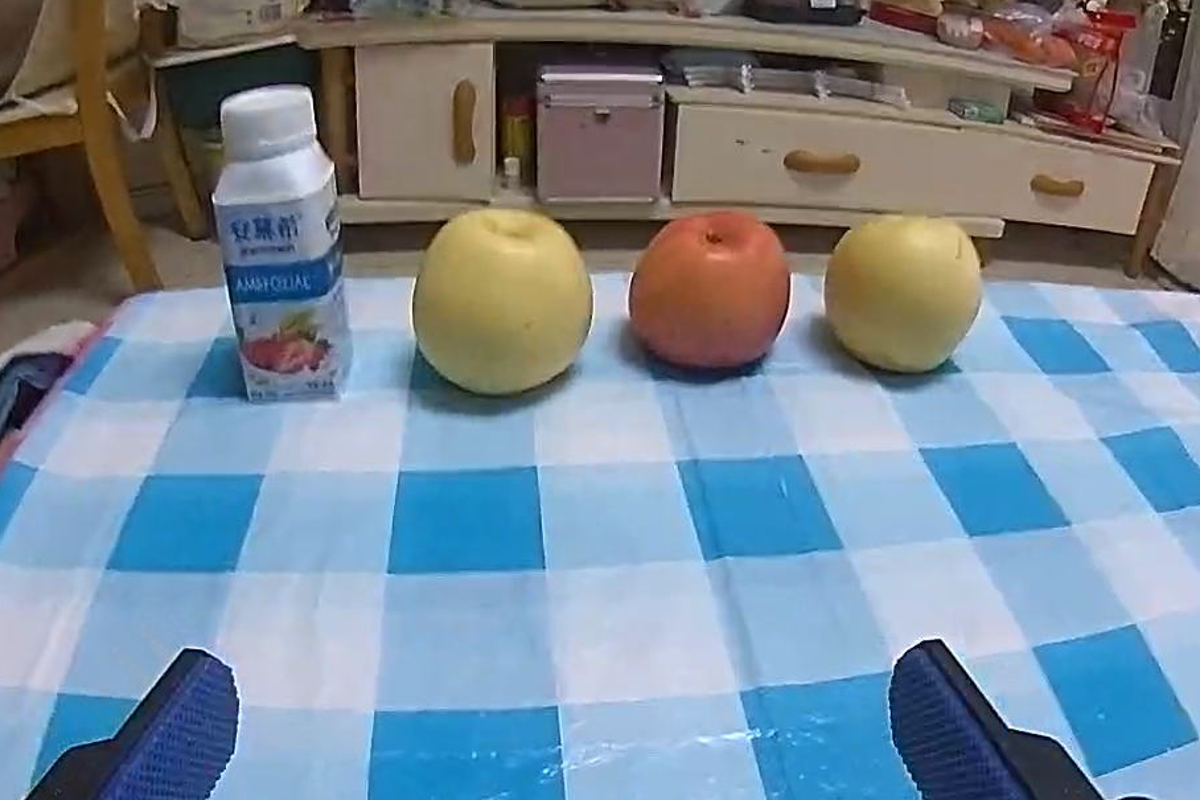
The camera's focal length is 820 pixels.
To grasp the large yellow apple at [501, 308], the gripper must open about 7.5 cm.
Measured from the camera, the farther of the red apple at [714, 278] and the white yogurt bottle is the red apple.
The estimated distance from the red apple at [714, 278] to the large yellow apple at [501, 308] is 9.6 cm.
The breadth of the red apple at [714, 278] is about 7.4 cm.
